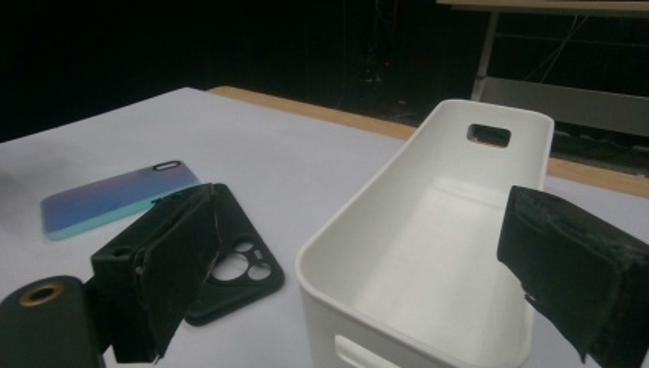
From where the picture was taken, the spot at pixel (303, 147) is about eighteen inches away.
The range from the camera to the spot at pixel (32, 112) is thirty-nine inches.
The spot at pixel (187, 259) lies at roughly three inches from the camera.
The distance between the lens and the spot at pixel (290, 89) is sixty-seven inches.
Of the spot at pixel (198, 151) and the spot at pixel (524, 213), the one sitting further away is the spot at pixel (198, 151).
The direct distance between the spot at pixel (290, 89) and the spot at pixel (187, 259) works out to sixty-seven inches.
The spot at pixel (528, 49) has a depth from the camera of sixty-one inches.
